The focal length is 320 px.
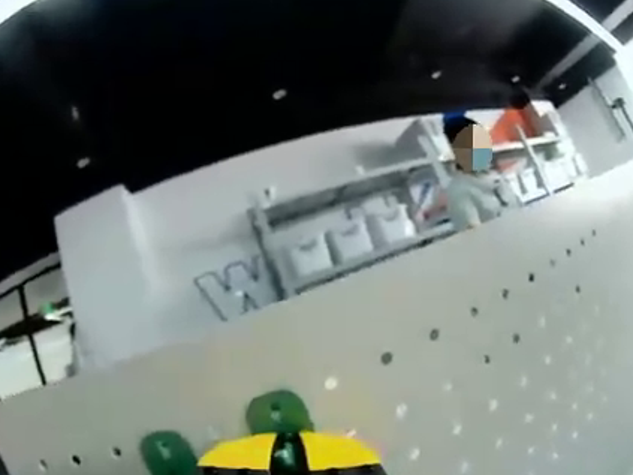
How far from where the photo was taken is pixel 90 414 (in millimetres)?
96

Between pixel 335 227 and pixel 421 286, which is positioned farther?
pixel 335 227

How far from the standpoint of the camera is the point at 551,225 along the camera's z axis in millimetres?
166

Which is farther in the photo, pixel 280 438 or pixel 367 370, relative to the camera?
pixel 367 370

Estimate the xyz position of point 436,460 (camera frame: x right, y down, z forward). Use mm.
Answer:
(62, 104, 119)

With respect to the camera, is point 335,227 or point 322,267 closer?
point 322,267

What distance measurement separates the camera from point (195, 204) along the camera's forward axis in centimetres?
262.6

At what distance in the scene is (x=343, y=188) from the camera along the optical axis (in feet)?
7.922

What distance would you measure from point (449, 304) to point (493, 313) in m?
0.029

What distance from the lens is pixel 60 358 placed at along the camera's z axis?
2.381m

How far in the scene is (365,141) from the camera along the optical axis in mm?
3116

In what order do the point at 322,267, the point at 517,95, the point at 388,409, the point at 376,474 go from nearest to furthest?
the point at 376,474
the point at 388,409
the point at 322,267
the point at 517,95

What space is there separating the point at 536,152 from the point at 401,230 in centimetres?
275.7

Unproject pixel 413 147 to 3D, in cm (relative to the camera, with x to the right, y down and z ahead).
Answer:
(91.5, -85.4, 281.2)

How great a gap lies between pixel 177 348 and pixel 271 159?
288.4cm

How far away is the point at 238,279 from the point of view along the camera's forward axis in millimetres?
2536

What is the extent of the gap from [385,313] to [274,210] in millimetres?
2183

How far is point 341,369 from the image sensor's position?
122mm

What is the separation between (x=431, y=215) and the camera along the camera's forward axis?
8.729 ft

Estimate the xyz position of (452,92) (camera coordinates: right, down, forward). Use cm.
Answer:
(153.6, -165.2, 306.7)

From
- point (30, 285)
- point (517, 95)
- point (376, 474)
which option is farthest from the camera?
point (517, 95)

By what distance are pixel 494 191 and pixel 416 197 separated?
4.933ft

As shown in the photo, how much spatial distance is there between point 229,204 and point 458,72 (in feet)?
8.783
